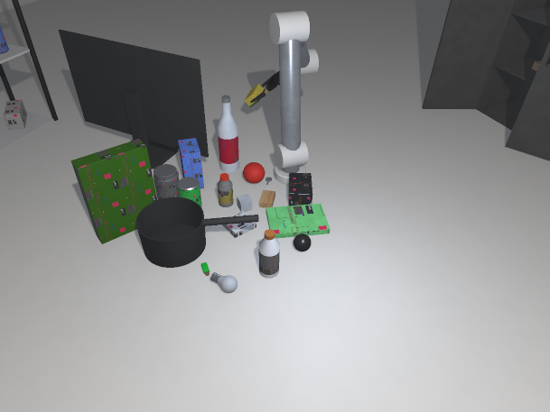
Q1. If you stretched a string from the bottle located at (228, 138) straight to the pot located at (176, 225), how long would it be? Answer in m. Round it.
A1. The distance from the bottle located at (228, 138) to the pot located at (176, 225) is 0.4 meters.

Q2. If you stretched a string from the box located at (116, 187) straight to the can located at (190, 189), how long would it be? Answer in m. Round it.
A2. The distance from the box located at (116, 187) to the can located at (190, 189) is 0.2 meters.

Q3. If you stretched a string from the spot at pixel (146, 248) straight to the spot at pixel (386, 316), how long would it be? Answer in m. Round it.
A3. The distance from the spot at pixel (146, 248) to the spot at pixel (386, 316) is 0.7 meters.

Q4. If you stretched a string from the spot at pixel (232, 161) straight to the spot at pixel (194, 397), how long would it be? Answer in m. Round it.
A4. The distance from the spot at pixel (232, 161) to the spot at pixel (194, 397) is 0.9 meters.

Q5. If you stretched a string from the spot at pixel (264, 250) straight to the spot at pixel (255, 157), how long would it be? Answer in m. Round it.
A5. The distance from the spot at pixel (264, 250) to the spot at pixel (255, 157) is 0.7 meters.

